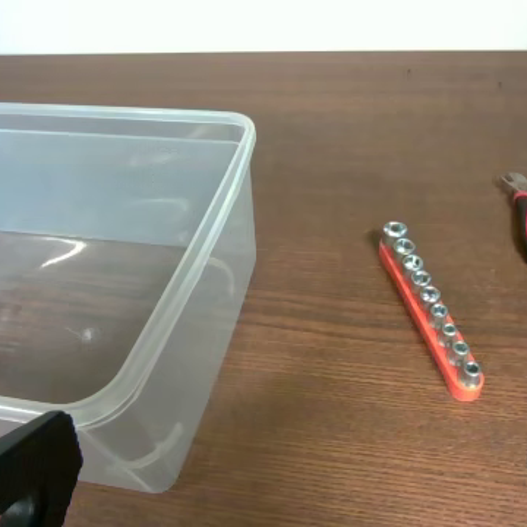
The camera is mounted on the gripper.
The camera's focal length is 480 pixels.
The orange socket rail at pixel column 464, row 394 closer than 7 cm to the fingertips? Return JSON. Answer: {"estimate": false}
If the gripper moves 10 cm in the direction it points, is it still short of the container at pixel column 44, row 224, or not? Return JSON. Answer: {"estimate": true}
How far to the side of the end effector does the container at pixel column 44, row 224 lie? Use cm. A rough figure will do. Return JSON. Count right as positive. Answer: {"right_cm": -19}
